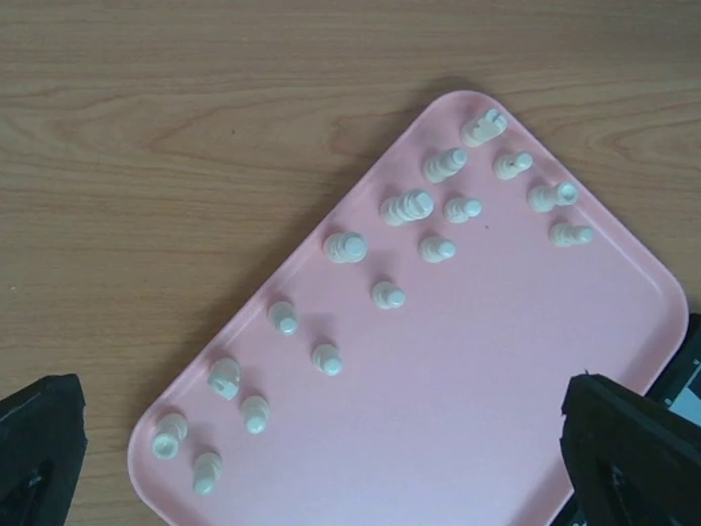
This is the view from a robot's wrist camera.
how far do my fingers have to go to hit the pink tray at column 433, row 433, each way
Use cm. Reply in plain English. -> 6.6 centimeters right, 17.4 centimeters down and 15.6 centimeters forward from the fingertips.
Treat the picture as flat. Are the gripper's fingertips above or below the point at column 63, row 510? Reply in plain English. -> The gripper's fingertips appear above the point at column 63, row 510 in the picture.
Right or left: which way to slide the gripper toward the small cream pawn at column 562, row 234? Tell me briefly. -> Should be right.
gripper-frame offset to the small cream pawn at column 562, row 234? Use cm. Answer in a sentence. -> The hand-frame displacement from the fingertips to the small cream pawn at column 562, row 234 is 15.3 centimeters right, 7.6 centimeters down and 22.5 centimeters forward.
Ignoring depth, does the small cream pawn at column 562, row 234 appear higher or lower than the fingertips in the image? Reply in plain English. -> In the image, the small cream pawn at column 562, row 234 appears higher than the fingertips.
